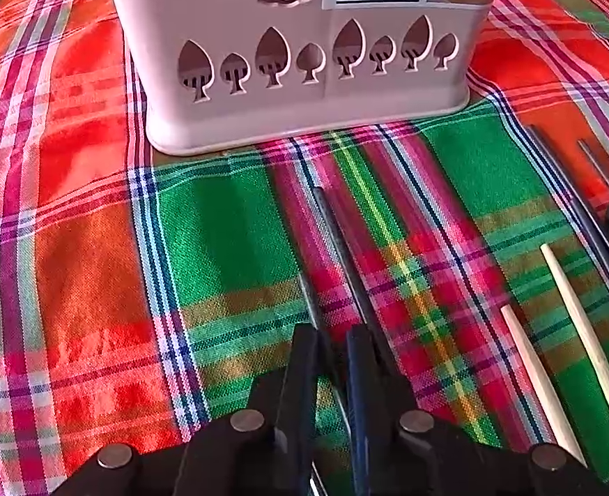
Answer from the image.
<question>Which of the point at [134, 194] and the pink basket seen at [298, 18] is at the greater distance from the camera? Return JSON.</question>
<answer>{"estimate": "point at [134, 194]"}</answer>
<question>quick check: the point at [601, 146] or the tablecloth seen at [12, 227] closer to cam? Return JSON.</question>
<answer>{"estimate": "tablecloth seen at [12, 227]"}</answer>
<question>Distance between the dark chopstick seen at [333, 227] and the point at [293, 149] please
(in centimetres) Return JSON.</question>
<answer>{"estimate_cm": 3.8}</answer>
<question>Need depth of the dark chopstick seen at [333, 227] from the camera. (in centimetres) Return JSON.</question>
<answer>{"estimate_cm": 14.8}</answer>
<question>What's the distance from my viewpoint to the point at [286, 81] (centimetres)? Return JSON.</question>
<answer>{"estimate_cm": 15.3}</answer>
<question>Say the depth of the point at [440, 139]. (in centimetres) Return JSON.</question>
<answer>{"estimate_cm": 16.8}</answer>
